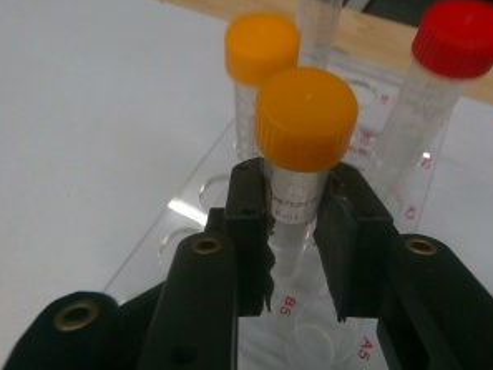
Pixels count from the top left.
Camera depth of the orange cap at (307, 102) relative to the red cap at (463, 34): closer.
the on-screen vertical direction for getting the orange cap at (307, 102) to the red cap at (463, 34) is up
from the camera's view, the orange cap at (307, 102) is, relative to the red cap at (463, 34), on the left.
